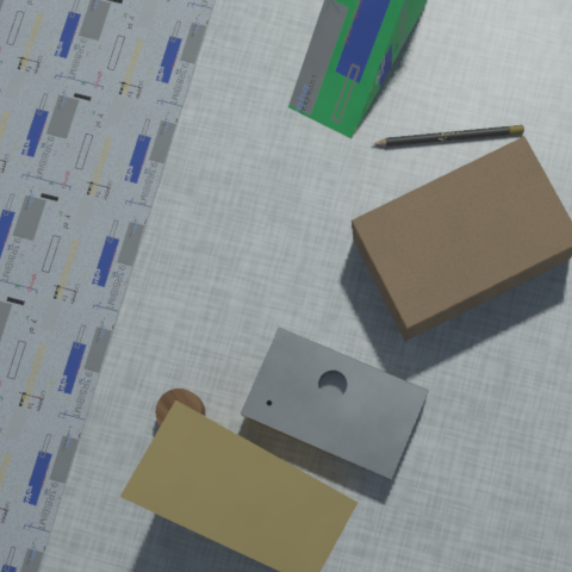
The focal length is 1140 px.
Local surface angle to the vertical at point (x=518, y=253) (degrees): 90
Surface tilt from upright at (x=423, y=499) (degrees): 90
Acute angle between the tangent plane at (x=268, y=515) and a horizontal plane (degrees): 47
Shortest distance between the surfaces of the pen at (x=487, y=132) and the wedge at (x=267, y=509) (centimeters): 25.2
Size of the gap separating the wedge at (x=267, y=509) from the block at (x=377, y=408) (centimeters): 1.4
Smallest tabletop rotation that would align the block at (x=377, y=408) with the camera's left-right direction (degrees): 24
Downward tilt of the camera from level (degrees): 78
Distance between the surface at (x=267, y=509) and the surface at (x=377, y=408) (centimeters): 11.1
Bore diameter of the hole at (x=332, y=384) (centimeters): 2.2
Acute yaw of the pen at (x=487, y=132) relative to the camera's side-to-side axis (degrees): 5
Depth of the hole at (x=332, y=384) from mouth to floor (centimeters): 1.6
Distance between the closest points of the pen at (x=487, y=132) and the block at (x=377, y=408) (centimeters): 16.7
